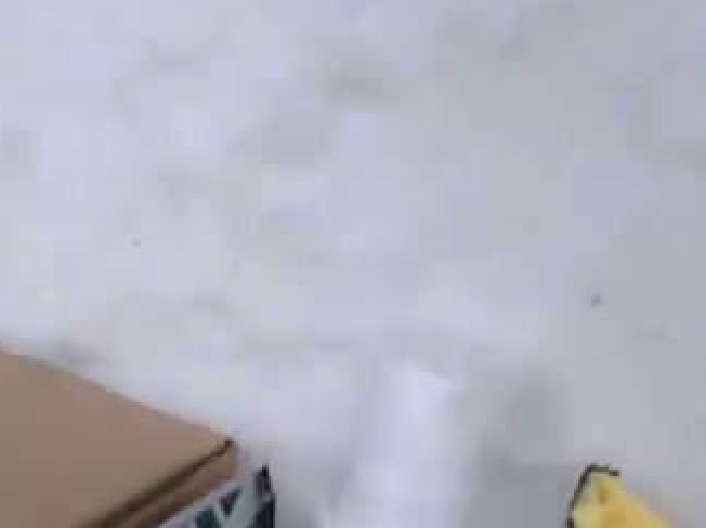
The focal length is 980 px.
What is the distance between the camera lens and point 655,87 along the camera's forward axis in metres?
0.127

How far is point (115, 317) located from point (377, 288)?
0.043 meters

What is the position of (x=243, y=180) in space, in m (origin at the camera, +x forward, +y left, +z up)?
(0.145, 0.016, 0.012)

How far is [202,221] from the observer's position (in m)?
0.148

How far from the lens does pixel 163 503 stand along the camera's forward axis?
127 millimetres

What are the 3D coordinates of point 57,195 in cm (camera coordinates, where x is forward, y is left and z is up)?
(15.5, 4.6, 1.1)

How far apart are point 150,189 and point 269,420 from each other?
3.9cm

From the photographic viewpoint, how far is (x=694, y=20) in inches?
4.91

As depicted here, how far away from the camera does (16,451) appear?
125 millimetres

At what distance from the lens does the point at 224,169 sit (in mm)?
146

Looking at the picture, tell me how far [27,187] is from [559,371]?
0.087m

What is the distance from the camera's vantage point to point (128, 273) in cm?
15.2

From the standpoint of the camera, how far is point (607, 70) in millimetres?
128

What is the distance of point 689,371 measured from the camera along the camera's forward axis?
127mm

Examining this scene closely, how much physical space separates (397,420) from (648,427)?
34 mm

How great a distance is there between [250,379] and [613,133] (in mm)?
63

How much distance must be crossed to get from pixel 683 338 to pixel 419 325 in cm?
3.5

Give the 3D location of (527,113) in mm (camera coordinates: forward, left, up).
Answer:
(132, -23, 20)
